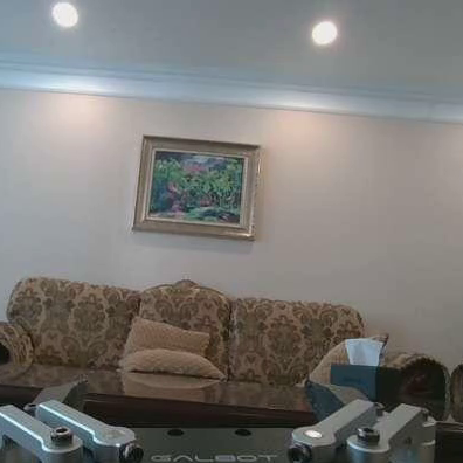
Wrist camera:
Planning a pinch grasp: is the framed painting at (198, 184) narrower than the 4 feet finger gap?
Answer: yes
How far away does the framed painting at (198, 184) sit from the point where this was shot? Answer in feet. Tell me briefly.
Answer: Roughly 10.0 feet from the viewpoint.
